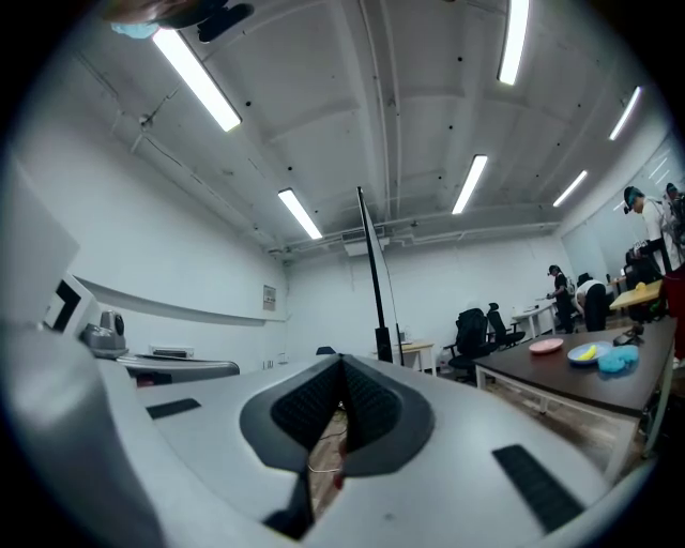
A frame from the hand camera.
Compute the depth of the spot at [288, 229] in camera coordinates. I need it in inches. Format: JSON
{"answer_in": 133.2}
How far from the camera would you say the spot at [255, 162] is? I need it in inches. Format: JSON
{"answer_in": 70.8}
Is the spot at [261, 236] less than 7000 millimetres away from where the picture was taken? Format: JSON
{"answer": true}
